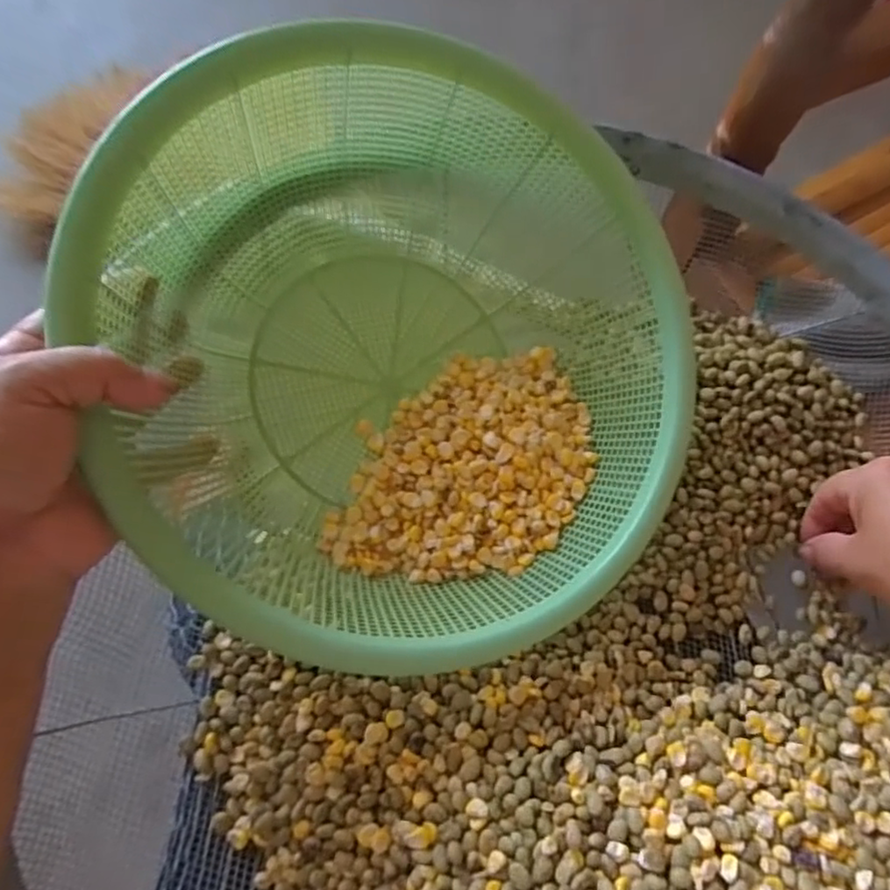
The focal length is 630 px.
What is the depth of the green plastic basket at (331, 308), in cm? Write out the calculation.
Edge pixels: (368, 20), (368, 673)
Real size ~ 35.1 cm
Apparent size = 673 - 20 = 653 px
Depth = focal length * real size / apparent size = 630 * 35.1 / 653 = 33.9 cm
